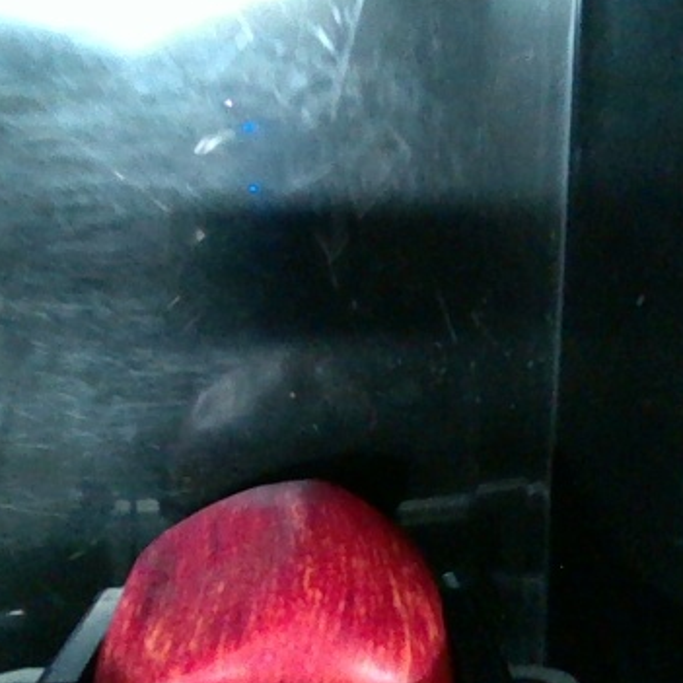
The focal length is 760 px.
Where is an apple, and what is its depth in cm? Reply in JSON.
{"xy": [277, 660], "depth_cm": 11.2}
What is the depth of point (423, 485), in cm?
18.1
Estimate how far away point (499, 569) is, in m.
0.189
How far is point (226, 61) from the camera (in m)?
0.148
